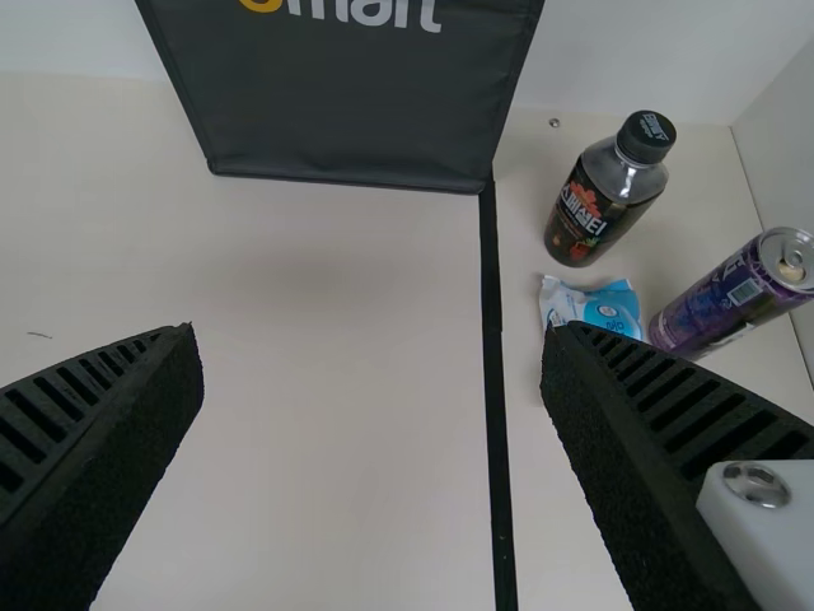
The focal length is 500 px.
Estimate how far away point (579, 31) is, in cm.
50.8
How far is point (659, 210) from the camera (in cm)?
54.9
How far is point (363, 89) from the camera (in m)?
0.423
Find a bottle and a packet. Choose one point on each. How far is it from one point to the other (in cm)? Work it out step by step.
Bottle: at (603, 205), depth ≈ 41.5 cm
Packet: at (595, 306), depth ≈ 43.0 cm
Difference in the image plane ≈ 8.4 cm
Depth difference = 43.0 − 41.5 = 1.5 cm
Total distance = √(difference in the image plane² + depth difference²) = √(8.4² + 1.5²) = 8.5 cm
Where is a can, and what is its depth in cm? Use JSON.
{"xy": [733, 302], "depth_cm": 38.1}
